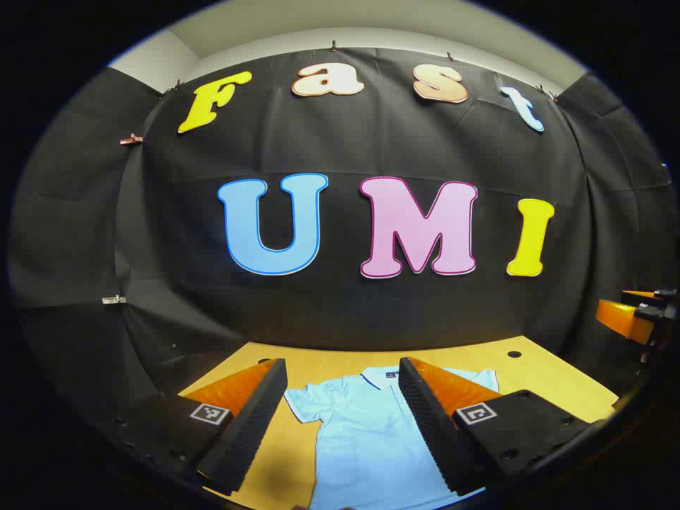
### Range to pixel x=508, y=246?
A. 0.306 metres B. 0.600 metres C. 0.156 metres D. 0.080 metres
B

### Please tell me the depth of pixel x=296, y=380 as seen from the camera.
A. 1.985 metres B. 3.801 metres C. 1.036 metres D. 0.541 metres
D

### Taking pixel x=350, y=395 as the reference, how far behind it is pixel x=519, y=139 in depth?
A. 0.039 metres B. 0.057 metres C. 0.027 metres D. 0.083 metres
D

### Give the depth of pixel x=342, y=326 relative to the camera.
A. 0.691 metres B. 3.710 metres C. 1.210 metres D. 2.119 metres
A

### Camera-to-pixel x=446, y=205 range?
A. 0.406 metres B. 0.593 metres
B

